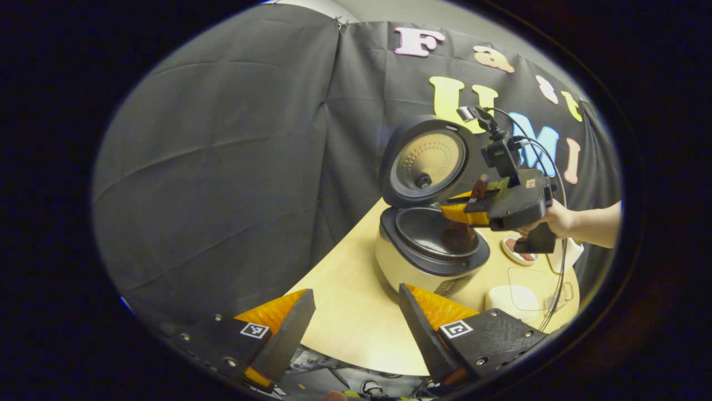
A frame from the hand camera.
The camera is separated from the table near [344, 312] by 0.324 m.
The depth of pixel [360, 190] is 0.964 m.
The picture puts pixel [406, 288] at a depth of 0.131 m.
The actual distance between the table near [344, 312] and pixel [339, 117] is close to 0.946 m.
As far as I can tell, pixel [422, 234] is 0.356 m from the camera.
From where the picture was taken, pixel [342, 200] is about 1.019 m away.
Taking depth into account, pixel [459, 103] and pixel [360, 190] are 0.752 m apart.
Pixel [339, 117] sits 0.831 m from the camera.
